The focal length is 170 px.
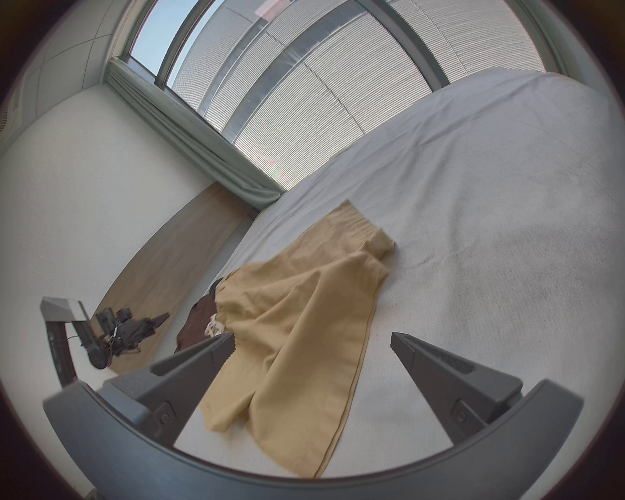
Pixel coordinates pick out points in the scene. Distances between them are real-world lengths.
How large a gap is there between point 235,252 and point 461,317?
1059mm

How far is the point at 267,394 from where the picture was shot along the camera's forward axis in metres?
0.137

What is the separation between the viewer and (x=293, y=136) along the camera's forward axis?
1025 millimetres

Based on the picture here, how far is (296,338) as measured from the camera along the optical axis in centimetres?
14.9

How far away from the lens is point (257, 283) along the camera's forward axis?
0.373 meters

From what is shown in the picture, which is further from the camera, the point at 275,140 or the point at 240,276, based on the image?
the point at 275,140

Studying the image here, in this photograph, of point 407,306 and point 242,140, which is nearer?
point 407,306

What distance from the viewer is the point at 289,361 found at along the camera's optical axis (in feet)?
0.479

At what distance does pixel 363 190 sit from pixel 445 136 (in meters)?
0.223

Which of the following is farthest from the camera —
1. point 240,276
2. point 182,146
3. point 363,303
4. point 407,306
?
point 182,146

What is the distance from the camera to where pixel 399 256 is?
0.177 meters

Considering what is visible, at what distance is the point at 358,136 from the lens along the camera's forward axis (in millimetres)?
947

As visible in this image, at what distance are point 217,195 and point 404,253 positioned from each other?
142.2 cm

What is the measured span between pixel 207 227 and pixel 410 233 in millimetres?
1254

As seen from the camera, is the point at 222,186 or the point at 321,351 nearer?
the point at 321,351

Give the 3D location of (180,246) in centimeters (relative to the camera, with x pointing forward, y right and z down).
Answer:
(90.4, -83.1, -2.5)

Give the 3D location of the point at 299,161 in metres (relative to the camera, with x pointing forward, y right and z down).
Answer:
(1.141, -0.089, -0.650)

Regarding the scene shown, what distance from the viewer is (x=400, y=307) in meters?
0.141

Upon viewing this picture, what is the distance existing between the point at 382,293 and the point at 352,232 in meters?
0.125

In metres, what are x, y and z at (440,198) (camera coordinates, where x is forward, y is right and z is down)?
(0.181, 0.168, -0.068)

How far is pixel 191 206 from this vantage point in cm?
104.1

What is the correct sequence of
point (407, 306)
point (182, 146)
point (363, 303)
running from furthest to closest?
1. point (182, 146)
2. point (363, 303)
3. point (407, 306)

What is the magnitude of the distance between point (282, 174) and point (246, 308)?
1.172m
